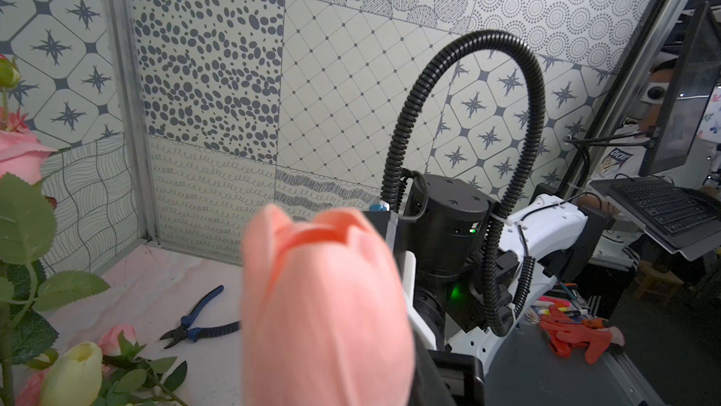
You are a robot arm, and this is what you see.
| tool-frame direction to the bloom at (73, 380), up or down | down |
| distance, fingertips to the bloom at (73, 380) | 247 mm |
